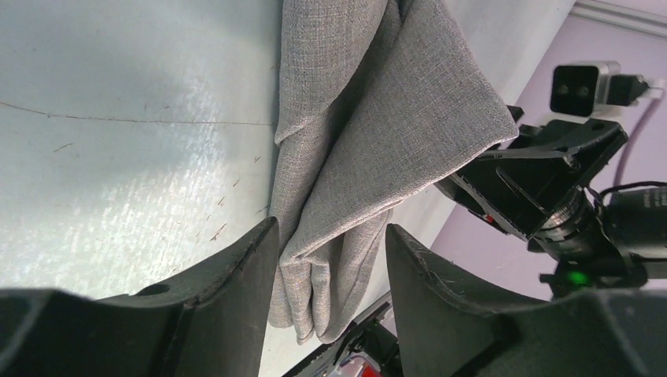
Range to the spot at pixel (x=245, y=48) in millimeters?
131

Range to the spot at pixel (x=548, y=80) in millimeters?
762

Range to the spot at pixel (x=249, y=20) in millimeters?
126

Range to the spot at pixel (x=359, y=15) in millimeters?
132

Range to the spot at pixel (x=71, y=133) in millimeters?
99

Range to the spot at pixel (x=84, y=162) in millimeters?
106

